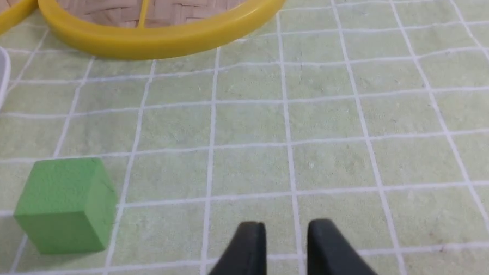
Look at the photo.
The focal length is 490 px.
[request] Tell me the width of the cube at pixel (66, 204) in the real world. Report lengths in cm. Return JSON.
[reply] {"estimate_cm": 5.1}
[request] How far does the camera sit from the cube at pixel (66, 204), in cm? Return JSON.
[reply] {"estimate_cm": 23.4}
